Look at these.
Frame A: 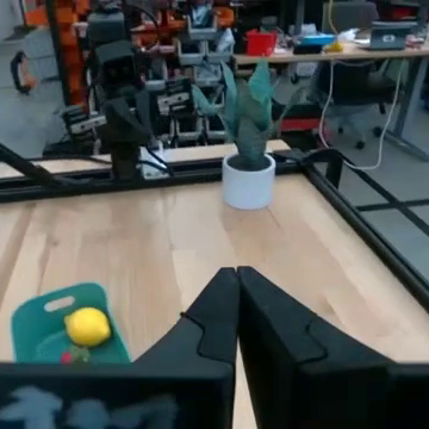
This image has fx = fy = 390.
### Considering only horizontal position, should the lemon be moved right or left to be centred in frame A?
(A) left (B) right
B

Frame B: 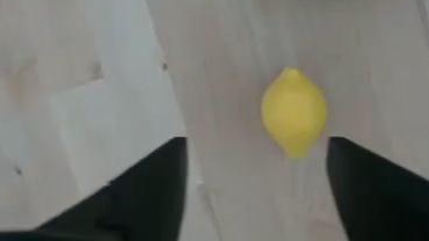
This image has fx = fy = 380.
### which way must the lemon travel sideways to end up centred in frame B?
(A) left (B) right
A

